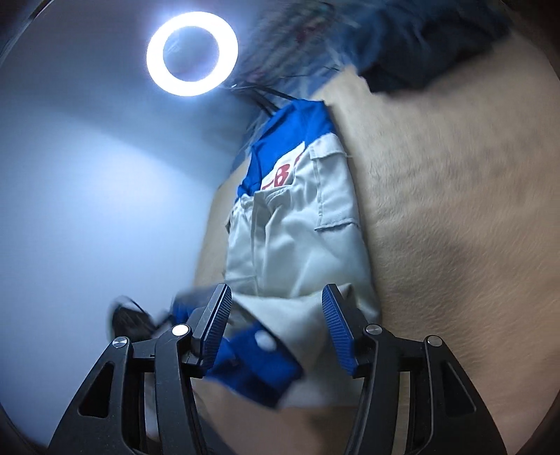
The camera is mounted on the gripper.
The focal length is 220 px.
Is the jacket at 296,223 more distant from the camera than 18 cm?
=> Yes
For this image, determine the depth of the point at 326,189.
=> 26.4 cm
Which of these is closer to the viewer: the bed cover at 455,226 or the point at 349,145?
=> The bed cover at 455,226
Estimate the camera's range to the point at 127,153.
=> 58.3 cm
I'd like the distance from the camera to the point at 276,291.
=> 27.2 cm
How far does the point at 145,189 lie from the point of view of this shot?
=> 61.2 cm
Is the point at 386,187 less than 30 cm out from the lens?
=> Yes
